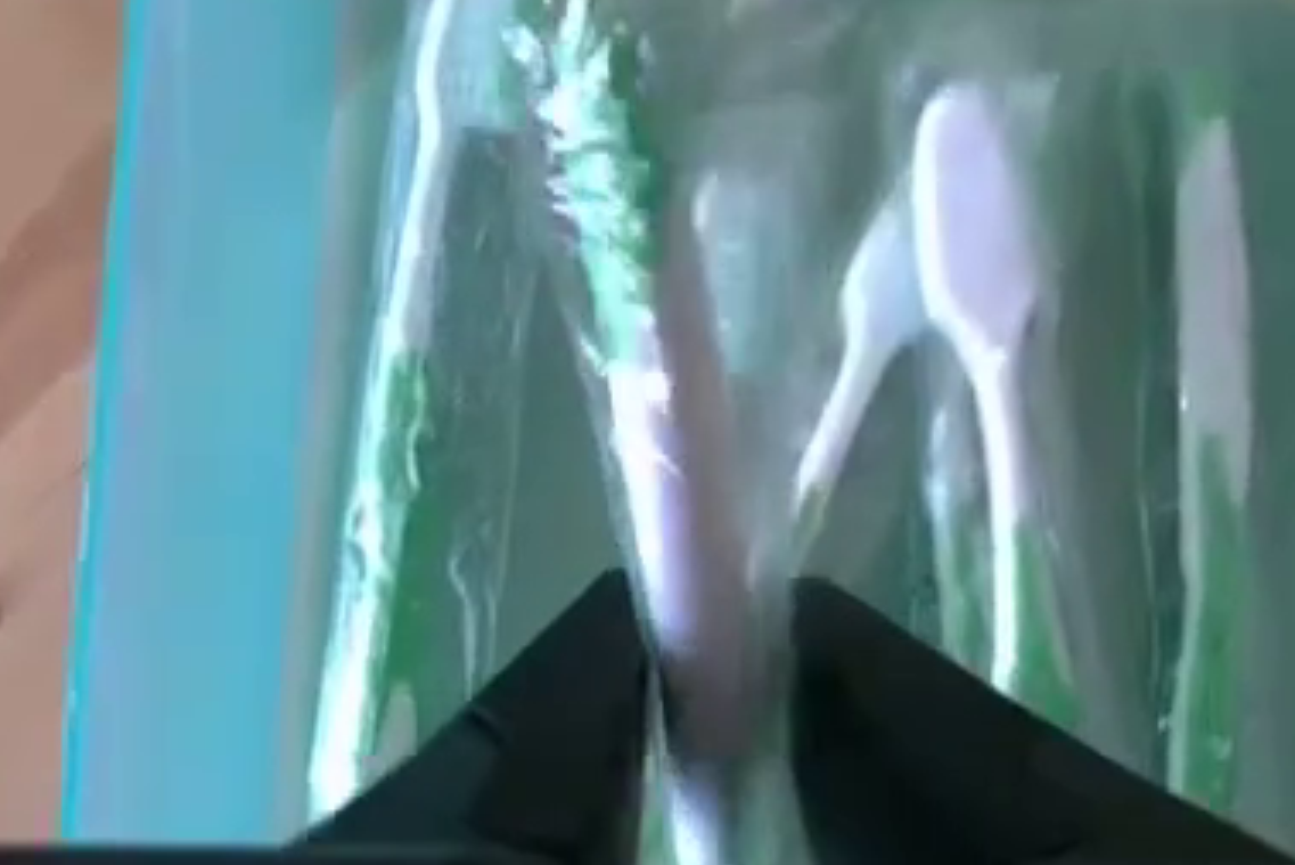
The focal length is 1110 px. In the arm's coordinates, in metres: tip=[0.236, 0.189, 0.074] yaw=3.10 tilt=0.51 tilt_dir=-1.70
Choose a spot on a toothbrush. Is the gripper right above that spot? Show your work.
Toothbrush: at (384, 675)
Going straight down, the gripper lands at: (717, 642)
Error right in the image ≈ -0.041 m
Error up in the image ≈ -0.005 m
Image right, in the arm's axes = (cos(yaw), sin(yaw)) = (cos(3.10), sin(3.10)) = (-0.999, 0.042)
Image up, in the arm's axes = (-sin(yaw), cos(yaw)) = (-0.042, -0.999)
Move = error right × image right + error up × image up = -0.041 × (-0.999, 0.042) + (-0.005) × (-0.042, -0.999) = (0.041, 0.003) m
Goal = tip + move = (0.236, 0.189) + (0.041, 0.003) = (0.277, 0.192) m
Length of the move = √(0.041² + 0.003²) = 0.041 m
Lined up (within 0.02 m)? 0.041 ≥ 0.02, so no
